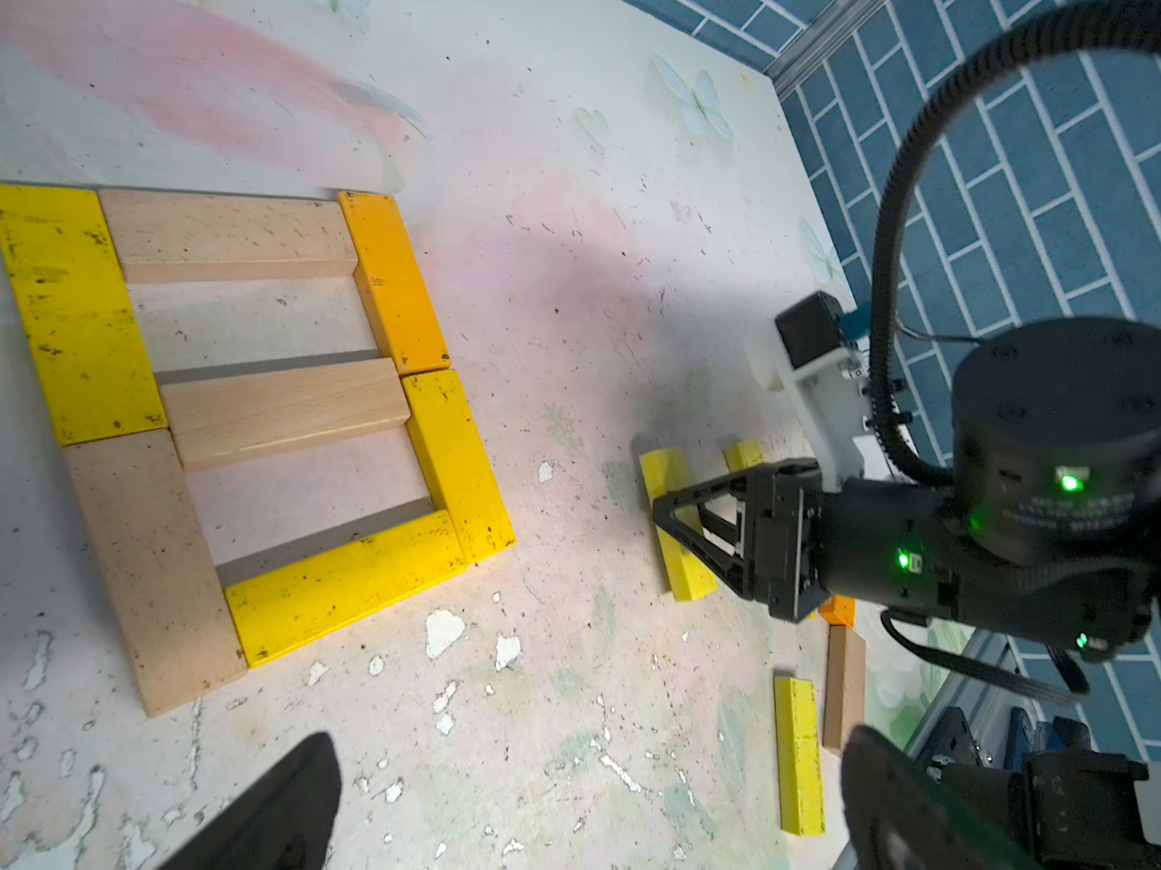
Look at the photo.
| the tan side block near (146,541) depth value | 175 mm. |
| the yellow plank near (85,342) major axis length | 89 mm. |
| the yellow plank near (85,342) camera distance | 180 mm. |
| longest extent of the tan side block near (146,541) | 88 mm. |
